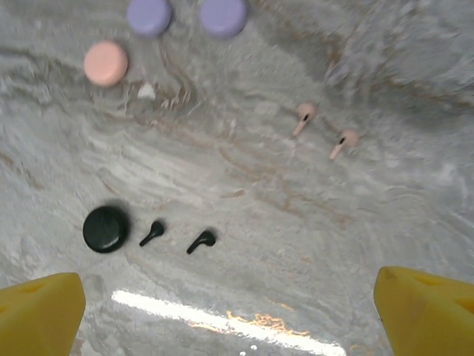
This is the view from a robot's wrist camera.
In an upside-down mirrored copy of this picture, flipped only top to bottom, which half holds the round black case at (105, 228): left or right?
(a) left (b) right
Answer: a
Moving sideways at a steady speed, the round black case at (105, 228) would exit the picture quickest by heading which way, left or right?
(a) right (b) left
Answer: b
